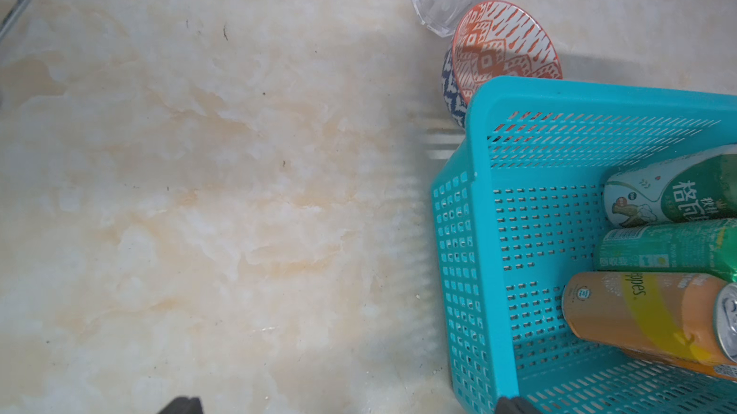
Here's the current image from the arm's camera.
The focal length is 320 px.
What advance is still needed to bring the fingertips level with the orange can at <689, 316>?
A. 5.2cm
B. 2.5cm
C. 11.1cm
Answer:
C.
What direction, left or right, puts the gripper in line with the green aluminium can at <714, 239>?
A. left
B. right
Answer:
B.
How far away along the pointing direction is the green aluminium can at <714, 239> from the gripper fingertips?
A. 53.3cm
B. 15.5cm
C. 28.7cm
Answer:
B.
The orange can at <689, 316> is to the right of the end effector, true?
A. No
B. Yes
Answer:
B.
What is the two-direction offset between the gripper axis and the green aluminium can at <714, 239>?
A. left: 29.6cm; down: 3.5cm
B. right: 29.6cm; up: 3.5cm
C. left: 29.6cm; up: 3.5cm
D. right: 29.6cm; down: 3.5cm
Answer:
D.
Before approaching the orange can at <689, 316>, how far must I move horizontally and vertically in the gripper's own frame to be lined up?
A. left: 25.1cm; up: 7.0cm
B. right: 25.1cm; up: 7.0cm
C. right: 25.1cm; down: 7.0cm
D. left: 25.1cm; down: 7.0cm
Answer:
C.
